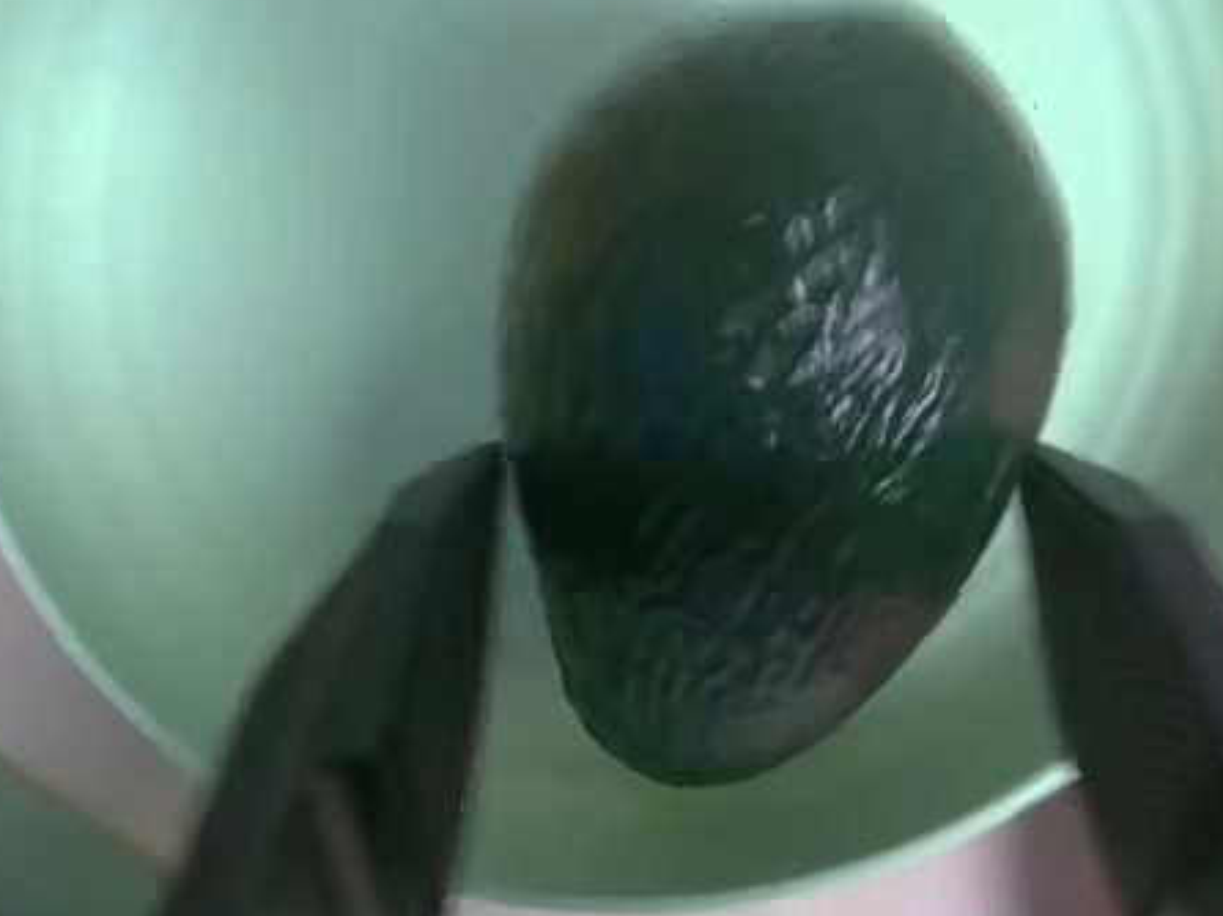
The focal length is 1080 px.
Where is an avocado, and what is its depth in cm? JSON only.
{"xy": [766, 473], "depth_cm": 10.7}
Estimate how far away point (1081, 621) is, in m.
0.11
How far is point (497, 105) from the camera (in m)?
0.17
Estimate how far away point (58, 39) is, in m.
0.16
